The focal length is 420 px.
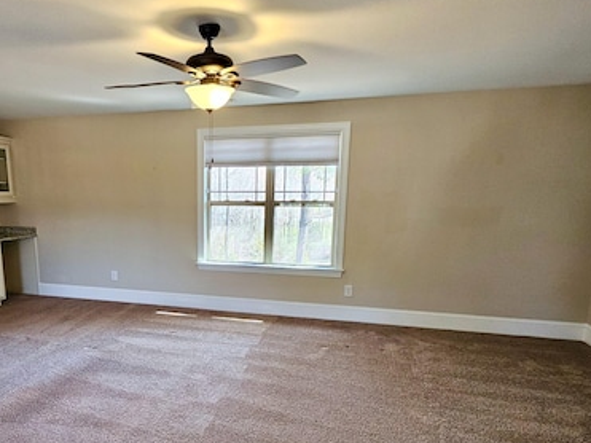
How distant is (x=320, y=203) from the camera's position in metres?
4.82

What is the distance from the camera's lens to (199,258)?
16.2 feet

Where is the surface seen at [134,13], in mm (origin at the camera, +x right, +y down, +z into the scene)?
(-888, -1112, 2256)

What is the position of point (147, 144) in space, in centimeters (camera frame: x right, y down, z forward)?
(-184, -93, 495)

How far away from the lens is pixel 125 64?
10.2 feet

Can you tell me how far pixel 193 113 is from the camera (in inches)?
192

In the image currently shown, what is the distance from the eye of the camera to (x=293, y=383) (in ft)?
10.2

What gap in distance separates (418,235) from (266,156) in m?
1.82

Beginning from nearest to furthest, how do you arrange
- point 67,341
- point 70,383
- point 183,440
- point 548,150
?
point 183,440 < point 70,383 < point 67,341 < point 548,150

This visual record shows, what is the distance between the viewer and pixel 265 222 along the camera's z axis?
16.2 ft

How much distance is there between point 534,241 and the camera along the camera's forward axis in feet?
14.8

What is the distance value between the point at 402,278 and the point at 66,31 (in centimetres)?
380

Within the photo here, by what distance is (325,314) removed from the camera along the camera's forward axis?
4.81 metres

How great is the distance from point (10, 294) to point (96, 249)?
5.08 feet

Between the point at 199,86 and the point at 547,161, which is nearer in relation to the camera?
the point at 199,86

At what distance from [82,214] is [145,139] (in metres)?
1.32

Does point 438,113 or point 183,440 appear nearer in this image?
point 183,440

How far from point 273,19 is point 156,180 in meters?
2.98

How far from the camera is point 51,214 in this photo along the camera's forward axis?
5124 mm

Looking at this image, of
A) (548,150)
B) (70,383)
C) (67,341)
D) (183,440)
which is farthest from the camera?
(548,150)

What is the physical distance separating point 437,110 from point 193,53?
258cm

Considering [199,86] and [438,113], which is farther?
[438,113]

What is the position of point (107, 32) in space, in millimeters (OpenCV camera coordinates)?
(-1152, -1131, 2478)
